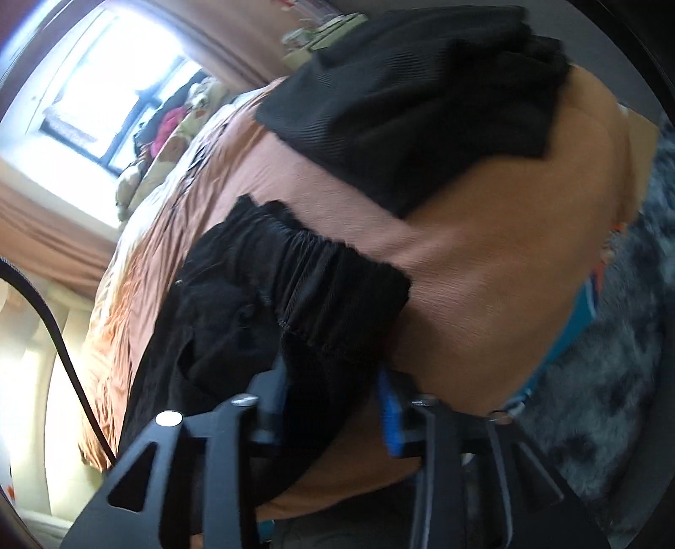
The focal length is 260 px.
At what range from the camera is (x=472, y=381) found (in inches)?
4.45

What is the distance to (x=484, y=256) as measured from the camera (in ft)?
0.41

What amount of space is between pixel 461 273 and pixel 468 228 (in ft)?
0.09

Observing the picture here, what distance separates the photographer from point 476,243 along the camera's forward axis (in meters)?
0.13

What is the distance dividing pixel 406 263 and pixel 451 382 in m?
0.07

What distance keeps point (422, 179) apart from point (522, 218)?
0.07m

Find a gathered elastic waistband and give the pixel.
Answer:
(321, 270)

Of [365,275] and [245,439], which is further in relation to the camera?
[365,275]

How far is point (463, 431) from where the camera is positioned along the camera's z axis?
62 millimetres

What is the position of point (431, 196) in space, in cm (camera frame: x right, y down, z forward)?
(6.1, -5.8, 15.2)

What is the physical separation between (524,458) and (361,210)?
17.3 cm

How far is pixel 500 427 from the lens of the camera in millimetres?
58

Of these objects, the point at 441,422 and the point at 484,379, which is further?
the point at 484,379

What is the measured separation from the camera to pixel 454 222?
14.0cm

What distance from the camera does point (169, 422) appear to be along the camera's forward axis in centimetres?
6.0

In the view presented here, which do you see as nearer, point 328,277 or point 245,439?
point 245,439

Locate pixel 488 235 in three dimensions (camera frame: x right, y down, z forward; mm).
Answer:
(85, -29, 127)

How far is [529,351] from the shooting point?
0.10 metres
